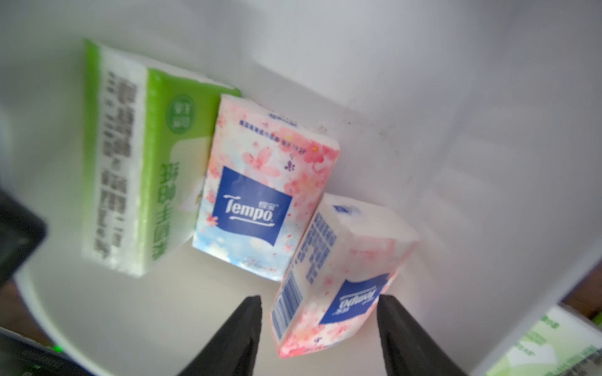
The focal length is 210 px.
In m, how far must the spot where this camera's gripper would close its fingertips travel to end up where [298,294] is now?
0.01

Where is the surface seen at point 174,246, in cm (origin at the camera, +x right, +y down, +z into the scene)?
(-6.0, 2.4, 9.6)

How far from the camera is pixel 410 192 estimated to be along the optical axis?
123 mm

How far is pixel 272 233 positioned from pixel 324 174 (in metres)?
0.04

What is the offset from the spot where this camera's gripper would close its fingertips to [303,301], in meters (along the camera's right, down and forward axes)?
(-0.006, -0.004, 0.000)

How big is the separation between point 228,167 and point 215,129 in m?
0.02

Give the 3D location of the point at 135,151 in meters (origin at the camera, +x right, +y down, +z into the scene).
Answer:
(-0.058, -0.012, 0.071)

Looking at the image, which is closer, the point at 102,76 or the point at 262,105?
the point at 102,76

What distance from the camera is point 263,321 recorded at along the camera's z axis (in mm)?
123

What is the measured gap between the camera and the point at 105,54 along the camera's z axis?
0.207 ft

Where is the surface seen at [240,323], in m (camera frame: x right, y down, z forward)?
(-0.023, 0.043, 0.072)

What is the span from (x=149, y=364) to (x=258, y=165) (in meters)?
0.09

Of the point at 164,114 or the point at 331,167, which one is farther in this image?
the point at 331,167

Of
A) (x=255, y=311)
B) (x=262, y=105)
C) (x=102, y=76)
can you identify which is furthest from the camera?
(x=262, y=105)

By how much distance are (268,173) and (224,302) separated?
8.3 centimetres

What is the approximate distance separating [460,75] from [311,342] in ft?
0.47

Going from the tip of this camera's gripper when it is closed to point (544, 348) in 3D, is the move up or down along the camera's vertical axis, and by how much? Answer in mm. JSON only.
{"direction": "down", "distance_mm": 33}

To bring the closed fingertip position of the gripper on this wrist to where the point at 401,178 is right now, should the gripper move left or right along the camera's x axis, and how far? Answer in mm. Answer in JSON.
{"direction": "right", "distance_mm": 49}

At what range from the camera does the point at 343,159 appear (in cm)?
12.0

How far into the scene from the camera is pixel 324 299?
0.310 feet

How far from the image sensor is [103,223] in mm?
79

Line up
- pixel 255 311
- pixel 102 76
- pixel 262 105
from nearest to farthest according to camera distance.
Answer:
pixel 102 76 → pixel 255 311 → pixel 262 105

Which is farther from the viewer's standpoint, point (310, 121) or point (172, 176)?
point (310, 121)

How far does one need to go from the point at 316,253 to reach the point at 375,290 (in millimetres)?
39

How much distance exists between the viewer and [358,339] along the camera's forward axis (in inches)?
4.67

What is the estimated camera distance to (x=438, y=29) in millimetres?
99

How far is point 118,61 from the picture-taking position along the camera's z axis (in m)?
0.06
